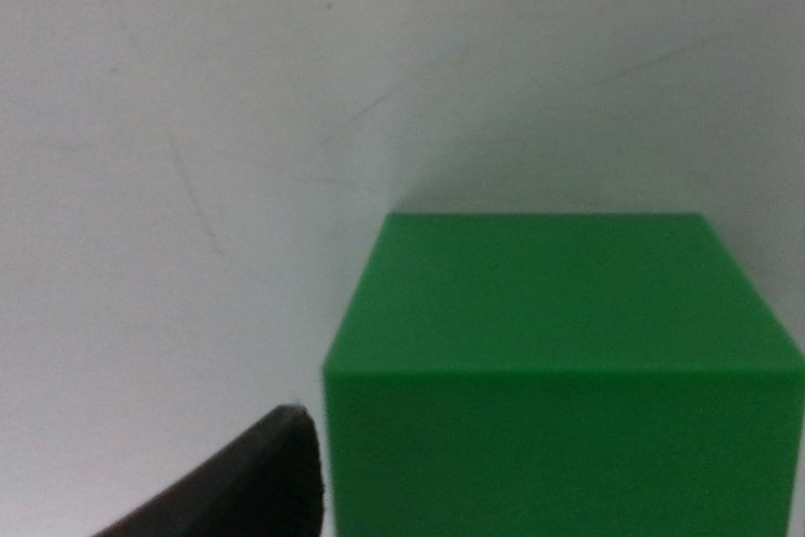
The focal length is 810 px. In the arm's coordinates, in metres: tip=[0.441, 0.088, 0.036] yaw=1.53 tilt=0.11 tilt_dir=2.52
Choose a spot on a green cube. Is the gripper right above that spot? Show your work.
Green cube: at (566, 368)
Where the gripper would land: (562, 474)
Gap right in the picture ≈ -0.002 m
Gap up in the picture ≈ 0.024 m
Picture right, in the arm's axes = (cos(yaw), sin(yaw)) = (cos(1.53), sin(1.53)) = (0.041, 0.999)
Picture up, in the arm's axes = (-sin(yaw), cos(yaw)) = (-0.999, 0.041)
Move = gap right * picture right + gap up * picture up = -0.002 * (0.041, 0.999) + 0.024 * (-0.999, 0.041) = (-0.024, -0.001) m
New position = tip + move = (0.441, 0.088) + (-0.024, -0.001) = (0.417, 0.087) m
Distance to move = sqrt((-0.024)^2 + (-0.001)^2) = 0.024 m
Lined up (within 0.02 m)? 0.024 >= 0.02, so no
